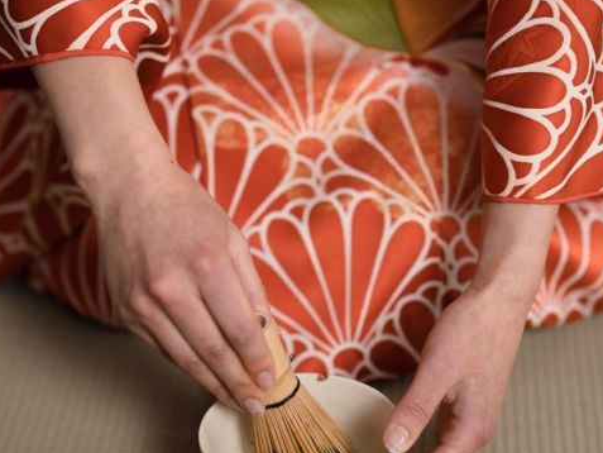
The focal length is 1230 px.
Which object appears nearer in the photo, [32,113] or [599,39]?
[599,39]

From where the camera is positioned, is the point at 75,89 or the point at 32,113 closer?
the point at 75,89

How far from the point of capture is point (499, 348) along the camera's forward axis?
102 cm

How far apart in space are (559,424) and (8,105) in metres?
0.71

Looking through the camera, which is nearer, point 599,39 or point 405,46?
point 599,39

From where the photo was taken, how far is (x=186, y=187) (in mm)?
969

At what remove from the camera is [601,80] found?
111 centimetres

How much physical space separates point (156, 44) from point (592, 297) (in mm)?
515

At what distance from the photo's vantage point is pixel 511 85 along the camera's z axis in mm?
1073

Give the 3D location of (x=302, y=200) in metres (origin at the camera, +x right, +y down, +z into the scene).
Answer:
(0.00, -0.02, 1.18)

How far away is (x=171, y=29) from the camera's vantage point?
126 centimetres

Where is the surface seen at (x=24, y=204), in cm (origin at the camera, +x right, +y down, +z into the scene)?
(-30, -2, 134)

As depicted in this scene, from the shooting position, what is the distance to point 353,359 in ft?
3.88

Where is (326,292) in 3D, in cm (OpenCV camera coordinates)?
(2, 6, 117)

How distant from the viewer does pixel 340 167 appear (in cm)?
120

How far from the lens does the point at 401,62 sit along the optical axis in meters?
1.25

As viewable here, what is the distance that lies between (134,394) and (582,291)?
0.47 meters

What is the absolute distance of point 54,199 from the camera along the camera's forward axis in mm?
1272

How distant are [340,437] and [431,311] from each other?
0.24 metres

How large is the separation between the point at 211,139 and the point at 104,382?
269mm

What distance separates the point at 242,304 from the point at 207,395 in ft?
1.16
